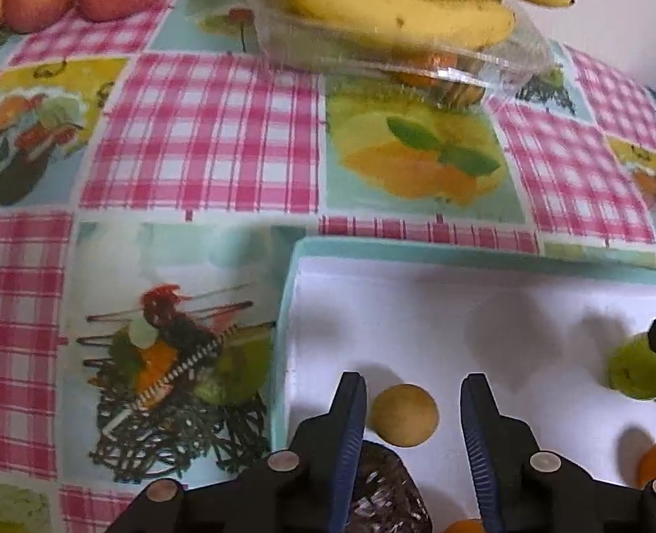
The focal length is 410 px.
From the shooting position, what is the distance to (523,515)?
59 mm

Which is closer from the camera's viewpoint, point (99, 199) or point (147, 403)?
point (147, 403)

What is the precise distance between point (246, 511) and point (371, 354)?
0.365 feet

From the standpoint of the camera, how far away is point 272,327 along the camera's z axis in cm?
17.3

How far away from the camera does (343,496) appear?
7.6 centimetres

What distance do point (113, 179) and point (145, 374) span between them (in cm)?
9.5

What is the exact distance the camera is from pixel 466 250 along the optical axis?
16.6 cm

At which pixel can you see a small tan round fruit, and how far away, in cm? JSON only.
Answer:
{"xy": [403, 414], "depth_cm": 14.3}

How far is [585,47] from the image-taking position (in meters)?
0.329

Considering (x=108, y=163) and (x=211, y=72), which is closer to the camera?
(x=108, y=163)

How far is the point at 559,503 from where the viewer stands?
5.5 cm

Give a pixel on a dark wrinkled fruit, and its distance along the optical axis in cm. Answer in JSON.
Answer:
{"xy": [389, 506], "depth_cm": 12.3}

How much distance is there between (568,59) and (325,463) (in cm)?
40.9

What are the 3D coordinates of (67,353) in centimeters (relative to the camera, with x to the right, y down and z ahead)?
(-11.8, 3.6, 15.2)

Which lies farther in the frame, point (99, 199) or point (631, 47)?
point (631, 47)

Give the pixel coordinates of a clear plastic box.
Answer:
[402,53]

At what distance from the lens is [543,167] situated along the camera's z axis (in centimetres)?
23.5

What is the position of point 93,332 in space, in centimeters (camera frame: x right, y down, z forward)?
(-10.5, 2.7, 15.8)

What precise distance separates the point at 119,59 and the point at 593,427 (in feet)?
1.173

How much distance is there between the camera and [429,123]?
0.767 ft
